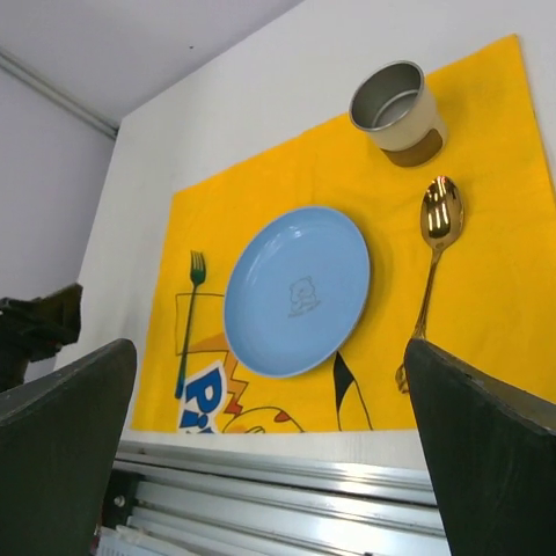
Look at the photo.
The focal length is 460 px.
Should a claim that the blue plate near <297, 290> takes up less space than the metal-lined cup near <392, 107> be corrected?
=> Yes.
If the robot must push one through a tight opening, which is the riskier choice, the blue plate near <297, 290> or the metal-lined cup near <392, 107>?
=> The blue plate.
